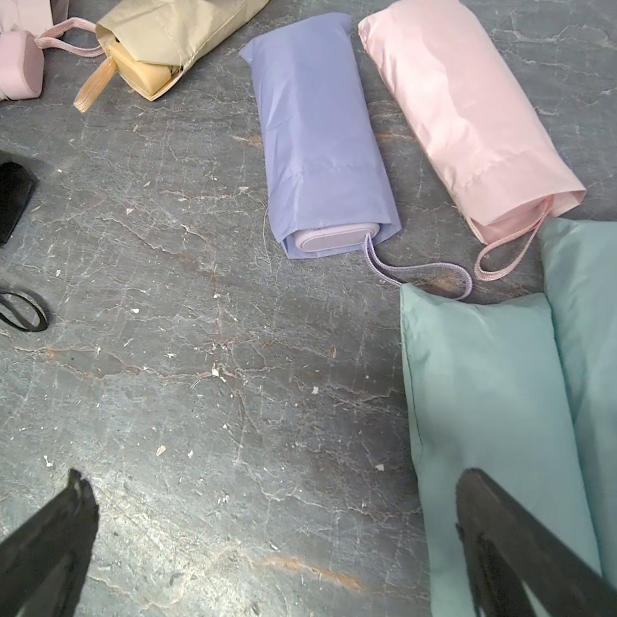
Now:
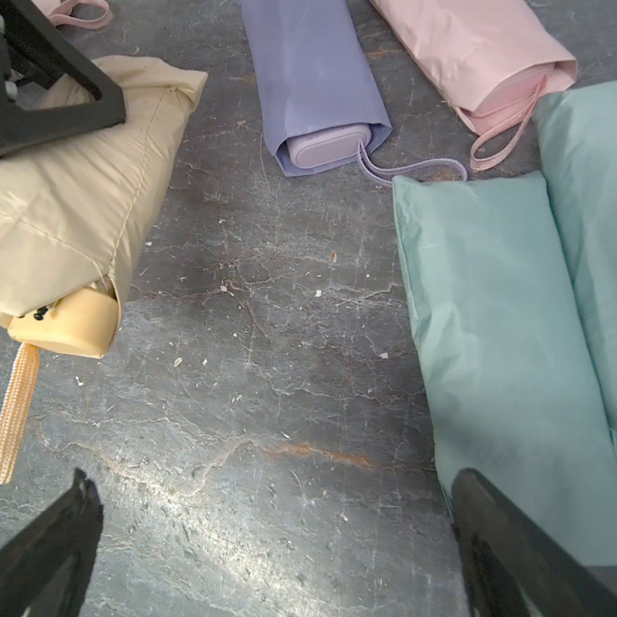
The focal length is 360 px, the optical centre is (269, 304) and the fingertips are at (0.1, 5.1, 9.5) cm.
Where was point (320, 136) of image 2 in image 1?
[329, 230]
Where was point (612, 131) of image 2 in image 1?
out of view
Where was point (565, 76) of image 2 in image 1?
[572, 197]
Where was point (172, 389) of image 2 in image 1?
[152, 482]
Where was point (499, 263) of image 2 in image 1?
[505, 400]
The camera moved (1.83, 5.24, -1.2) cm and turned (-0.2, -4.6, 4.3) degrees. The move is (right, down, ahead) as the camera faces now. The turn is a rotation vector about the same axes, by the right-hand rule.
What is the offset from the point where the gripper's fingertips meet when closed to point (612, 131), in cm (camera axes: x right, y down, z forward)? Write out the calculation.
Same point in image 1: out of view, so can't triangulate
Depth by eye ≈ 17.8 cm
Right of the camera ≈ 17.0 cm
Down from the camera ≈ -8.0 cm
Offset = (right, down, depth) - fingertips = (17.0, -8.0, 17.8) - (0.1, 5.1, 9.5) = (16.9, -13.1, 8.3) cm
Between the fingers? no
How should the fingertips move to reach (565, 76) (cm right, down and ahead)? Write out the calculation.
Same point in image 1: (572, 197)
Lens distortion: small, but non-square pixels can throw off triangulation
Depth by eye ≈ 20.8 cm
Right of the camera ≈ 17.2 cm
Down from the camera ≈ -12.3 cm
Offset = (right, down, depth) - fingertips = (17.2, -12.3, 20.8) - (0.1, 5.1, 9.5) = (17.1, -17.4, 11.3) cm
Between the fingers? no
